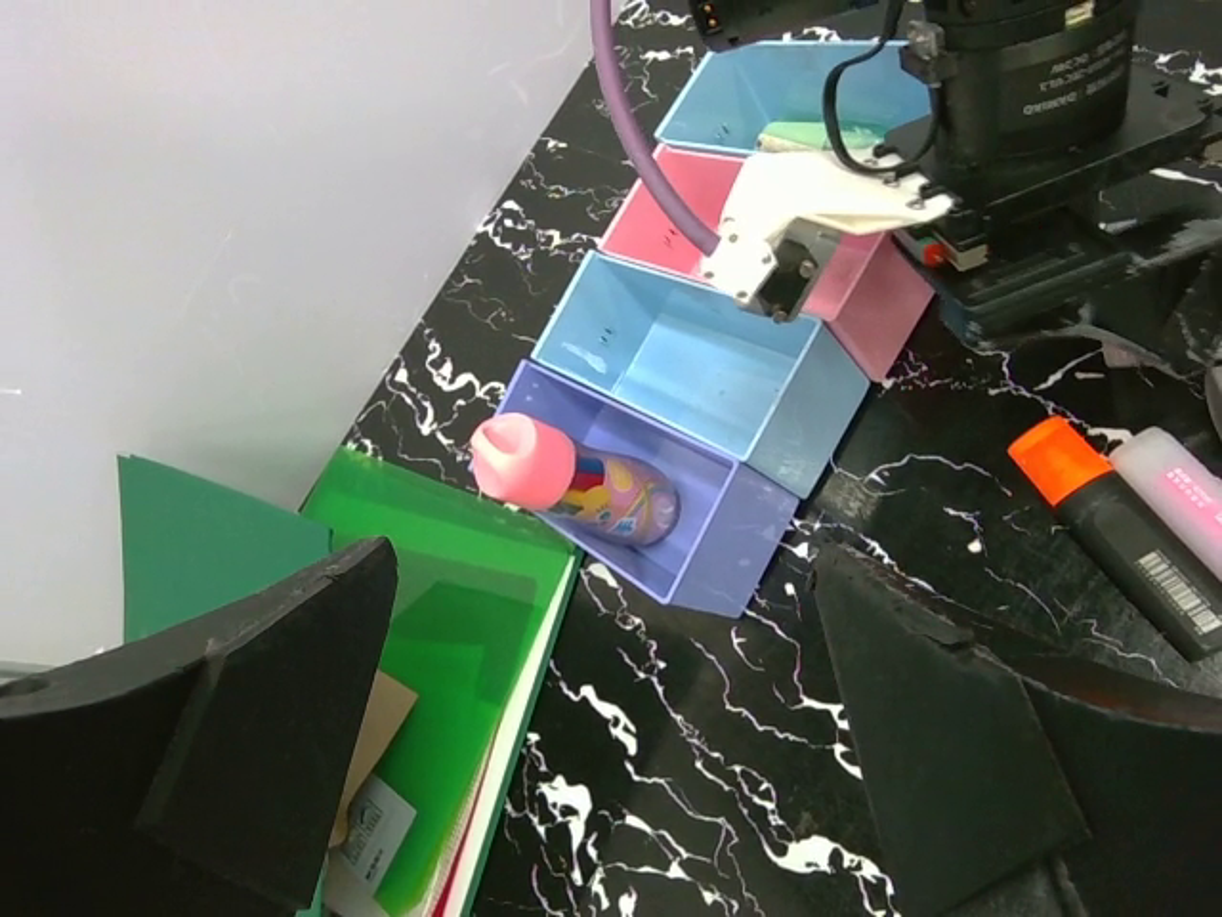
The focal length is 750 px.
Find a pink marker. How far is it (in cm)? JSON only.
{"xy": [527, 467], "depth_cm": 33.9}
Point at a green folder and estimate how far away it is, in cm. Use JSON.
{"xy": [485, 572], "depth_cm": 51.0}
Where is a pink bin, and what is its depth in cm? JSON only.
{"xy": [871, 297], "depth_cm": 34.4}
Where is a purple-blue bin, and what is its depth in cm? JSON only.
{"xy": [707, 568], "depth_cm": 34.9}
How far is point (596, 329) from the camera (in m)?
0.464
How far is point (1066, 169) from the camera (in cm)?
21.9
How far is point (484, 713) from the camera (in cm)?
46.4
